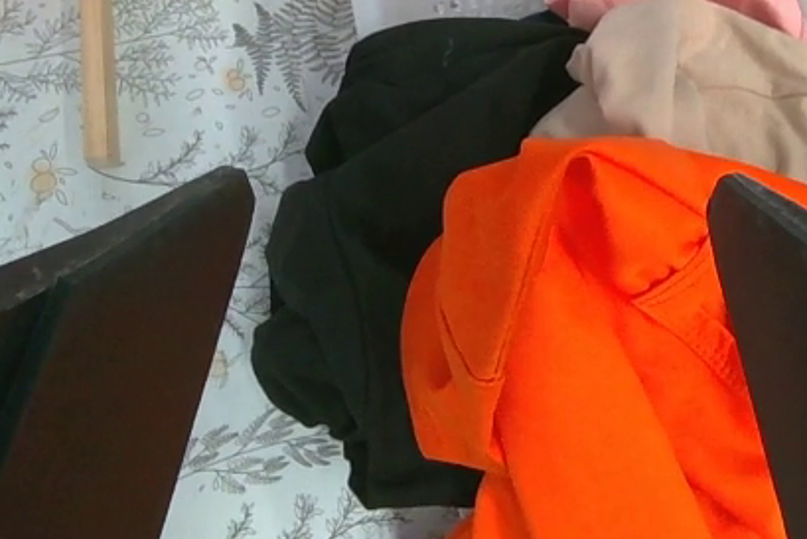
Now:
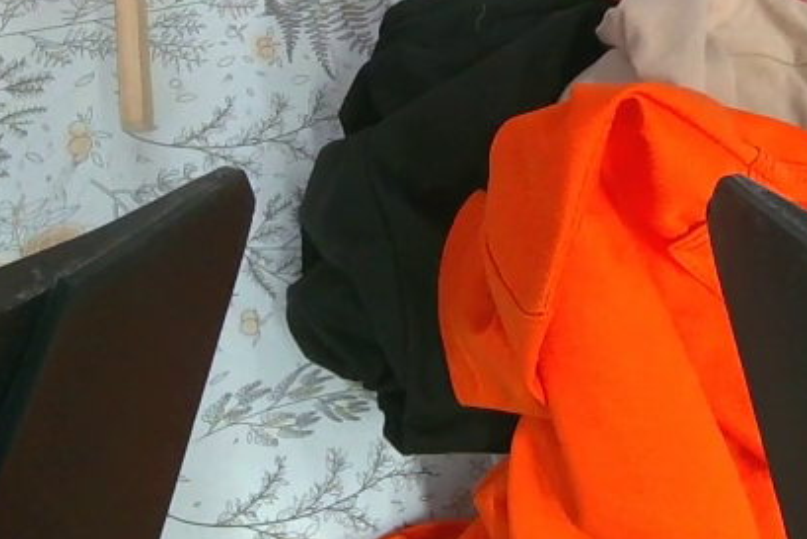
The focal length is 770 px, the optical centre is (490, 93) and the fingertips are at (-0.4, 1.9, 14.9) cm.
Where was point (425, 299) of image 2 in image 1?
[387, 348]
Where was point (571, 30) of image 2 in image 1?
[539, 67]
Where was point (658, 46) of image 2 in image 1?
[625, 86]
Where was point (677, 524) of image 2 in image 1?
out of view
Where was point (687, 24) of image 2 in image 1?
[656, 62]
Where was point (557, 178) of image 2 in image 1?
[508, 238]
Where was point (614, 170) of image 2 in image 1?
[570, 226]
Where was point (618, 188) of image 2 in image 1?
[575, 243]
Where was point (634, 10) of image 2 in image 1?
[602, 48]
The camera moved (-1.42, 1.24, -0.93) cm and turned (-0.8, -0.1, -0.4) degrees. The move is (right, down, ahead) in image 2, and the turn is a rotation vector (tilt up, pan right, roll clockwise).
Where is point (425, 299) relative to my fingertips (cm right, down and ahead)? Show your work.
Match in image 1: (387, 348)
Lens distortion: small
With the camera's turn undone = (387, 348) rotated by (0.8, 0.1, 0.4) degrees = (387, 335)
Disparity in x = 387 - 425 = -38 px
Pixels from centre = 387 - 490 = -103 px
Depth = (focal length * move right - pixels from centre * move ahead) / disparity = (770 * (-1.42) - (-103) * (-0.93)) / (-38) = (-1093.4 - 95.79) / (-38) = -1189.19 / (-38) = 31.3 cm
Right of the camera = (x - centre x) * depth / focal length = (425 - 490) * 31.3 / 770 = -2.6 cm
Down from the camera = (y - centre y) * depth / focal length = (299 - 93) * 31.3 / 770 = 8.4 cm
From the fingertips = (right, down, depth) - fingertips = (-2.6, 8.4, 31.3) - (-0.4, 1.9, 14.9) = (-2.2, 6.5, 16.4) cm
Between the fingers? no
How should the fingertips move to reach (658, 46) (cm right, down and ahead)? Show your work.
Match in image 1: (625, 86)
Lens distortion: small
With the camera's turn undone = (625, 86) rotated by (0.8, 0.1, 0.4) degrees = (626, 76)
Disparity in x = 626 - 658 = -32 px
Pixels from centre = 626 - 490 = 136 px
Depth = (focal length * move right - pixels from centre * move ahead) / disparity = (770 * (-1.42) - 136 * (-0.93)) / (-32) = (-1093.4 - (-126.48)) / (-32) = -966.92 / (-32) = 30.2 cm
Right of the camera = (x - centre x) * depth / focal length = (658 - 490) * 30.2 / 770 = 6.6 cm
Down from the camera = (y - centre y) * depth / focal length = (46 - 93) * 30.2 / 770 = -1.8 cm
From the fingertips = (right, down, depth) - fingertips = (6.6, -1.8, 30.2) - (-0.4, 1.9, 14.9) = (7.0, -3.7, 15.3) cm
Between the fingers? no
